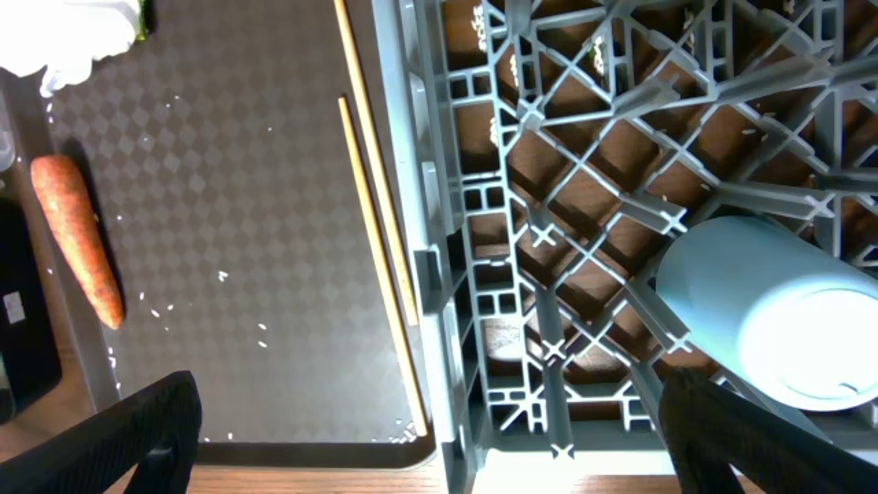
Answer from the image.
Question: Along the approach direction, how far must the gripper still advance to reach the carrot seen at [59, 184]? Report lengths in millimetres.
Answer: 230 millimetres

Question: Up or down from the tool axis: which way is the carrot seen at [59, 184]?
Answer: down

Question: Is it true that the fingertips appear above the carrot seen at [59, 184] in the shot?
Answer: no

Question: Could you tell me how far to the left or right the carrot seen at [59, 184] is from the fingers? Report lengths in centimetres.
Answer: left: 27.0 centimetres

